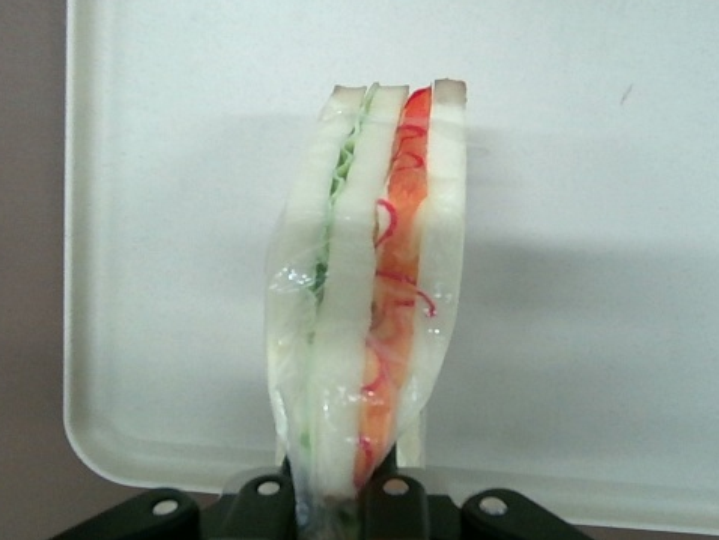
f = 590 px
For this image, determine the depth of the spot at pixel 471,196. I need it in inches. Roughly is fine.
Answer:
10
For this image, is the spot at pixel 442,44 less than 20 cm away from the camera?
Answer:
No
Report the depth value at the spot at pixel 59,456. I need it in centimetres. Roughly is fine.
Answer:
30
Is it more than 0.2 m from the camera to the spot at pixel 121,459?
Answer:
Yes
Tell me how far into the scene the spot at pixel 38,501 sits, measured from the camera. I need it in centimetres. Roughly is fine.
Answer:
31
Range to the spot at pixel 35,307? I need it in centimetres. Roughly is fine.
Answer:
28
